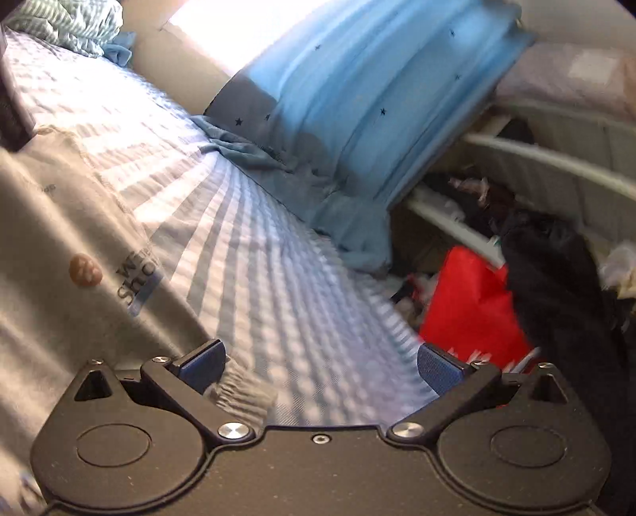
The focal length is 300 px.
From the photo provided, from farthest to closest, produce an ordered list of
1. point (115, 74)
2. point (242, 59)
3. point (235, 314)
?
point (242, 59)
point (115, 74)
point (235, 314)

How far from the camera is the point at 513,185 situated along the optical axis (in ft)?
4.05

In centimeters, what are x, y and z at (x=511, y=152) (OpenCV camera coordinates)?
(80.9, -52.2, 101.3)

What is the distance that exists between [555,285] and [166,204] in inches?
20.39

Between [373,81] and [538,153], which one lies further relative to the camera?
[373,81]

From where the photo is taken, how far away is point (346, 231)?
1.07m

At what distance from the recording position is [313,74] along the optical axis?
1093 millimetres

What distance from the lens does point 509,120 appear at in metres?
1.20

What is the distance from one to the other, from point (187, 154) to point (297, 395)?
52.1cm

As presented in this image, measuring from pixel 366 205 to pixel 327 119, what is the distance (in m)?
0.45

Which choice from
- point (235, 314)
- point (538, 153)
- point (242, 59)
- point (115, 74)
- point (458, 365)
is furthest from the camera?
point (242, 59)

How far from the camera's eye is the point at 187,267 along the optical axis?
231mm

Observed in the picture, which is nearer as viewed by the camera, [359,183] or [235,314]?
[235,314]

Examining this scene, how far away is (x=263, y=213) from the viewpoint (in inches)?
23.92

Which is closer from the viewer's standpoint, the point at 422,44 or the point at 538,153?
the point at 538,153

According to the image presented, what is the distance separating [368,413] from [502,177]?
1.48 meters

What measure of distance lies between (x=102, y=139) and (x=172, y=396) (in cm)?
37.2

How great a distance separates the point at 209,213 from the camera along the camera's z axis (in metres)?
0.37

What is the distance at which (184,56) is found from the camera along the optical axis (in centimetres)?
91.9

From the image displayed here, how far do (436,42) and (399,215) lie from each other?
0.98 m

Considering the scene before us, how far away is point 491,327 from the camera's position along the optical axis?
0.43m

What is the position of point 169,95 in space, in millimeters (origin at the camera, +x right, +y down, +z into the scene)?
(-658, -759, 975)

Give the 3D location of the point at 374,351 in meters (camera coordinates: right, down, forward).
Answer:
(0.077, 0.118, 0.429)
